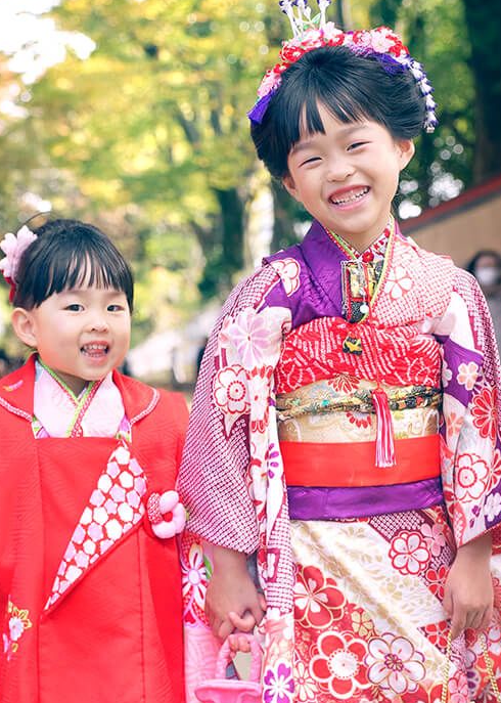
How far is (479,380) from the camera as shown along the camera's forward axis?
233 centimetres

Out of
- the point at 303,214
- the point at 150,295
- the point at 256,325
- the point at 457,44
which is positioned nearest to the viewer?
the point at 256,325

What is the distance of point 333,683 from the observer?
7.48 feet

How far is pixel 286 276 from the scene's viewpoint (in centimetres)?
233

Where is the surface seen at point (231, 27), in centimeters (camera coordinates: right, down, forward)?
(-29, -488, 1733)

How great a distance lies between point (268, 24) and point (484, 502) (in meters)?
16.4

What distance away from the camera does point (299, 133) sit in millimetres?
2339

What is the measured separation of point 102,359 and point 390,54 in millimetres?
929

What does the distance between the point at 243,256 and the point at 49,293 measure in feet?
74.2

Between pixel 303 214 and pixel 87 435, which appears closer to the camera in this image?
pixel 87 435

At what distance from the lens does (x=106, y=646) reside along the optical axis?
2487mm

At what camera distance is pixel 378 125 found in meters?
2.34

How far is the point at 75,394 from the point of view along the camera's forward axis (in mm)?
2676

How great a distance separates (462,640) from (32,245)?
1331 millimetres

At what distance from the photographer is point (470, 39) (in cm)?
1219

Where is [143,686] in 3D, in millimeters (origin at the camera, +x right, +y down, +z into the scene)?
(-230, 721, 2477)

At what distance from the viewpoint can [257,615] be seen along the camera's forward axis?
2.31 m

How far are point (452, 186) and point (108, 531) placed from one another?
17.7m

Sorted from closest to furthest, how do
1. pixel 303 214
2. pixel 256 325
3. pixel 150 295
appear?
pixel 256 325
pixel 303 214
pixel 150 295

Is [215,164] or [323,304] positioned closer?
[323,304]

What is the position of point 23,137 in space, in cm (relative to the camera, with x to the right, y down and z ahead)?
(-369, -347, 1862)

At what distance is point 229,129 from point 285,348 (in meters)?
20.5

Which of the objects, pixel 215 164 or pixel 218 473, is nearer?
pixel 218 473
